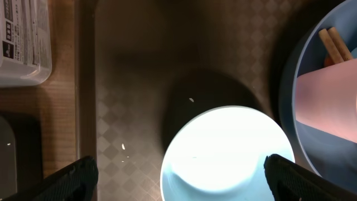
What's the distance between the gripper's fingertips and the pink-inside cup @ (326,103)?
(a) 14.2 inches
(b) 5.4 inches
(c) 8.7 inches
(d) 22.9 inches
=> (b)
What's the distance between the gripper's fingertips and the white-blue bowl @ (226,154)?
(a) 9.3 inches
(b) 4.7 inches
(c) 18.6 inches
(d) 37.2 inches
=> (b)
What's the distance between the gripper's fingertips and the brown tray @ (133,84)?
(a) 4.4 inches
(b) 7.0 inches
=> (a)
